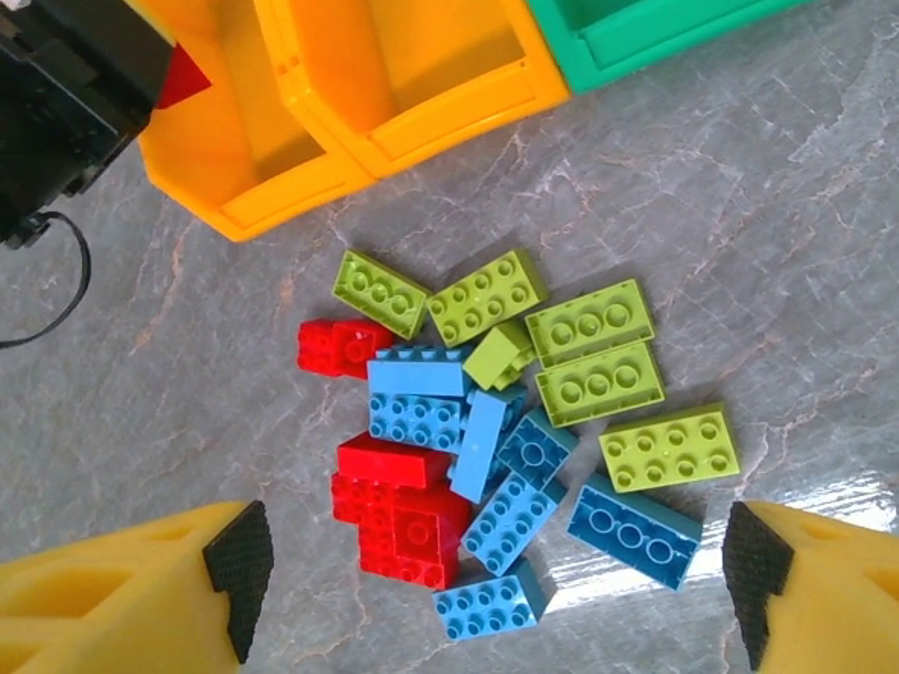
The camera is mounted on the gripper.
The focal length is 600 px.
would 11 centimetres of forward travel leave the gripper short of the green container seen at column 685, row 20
yep
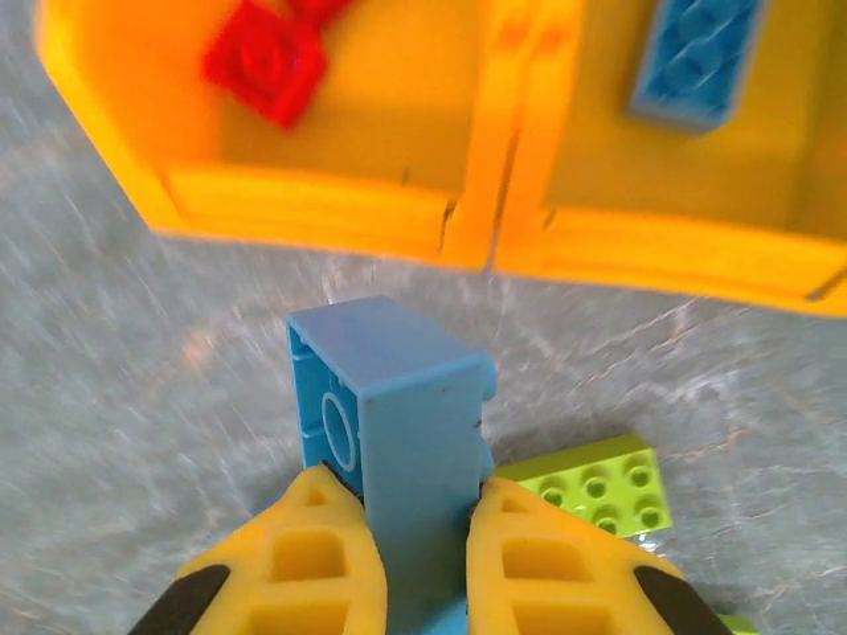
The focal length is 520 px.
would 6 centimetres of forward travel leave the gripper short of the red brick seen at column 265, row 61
yep
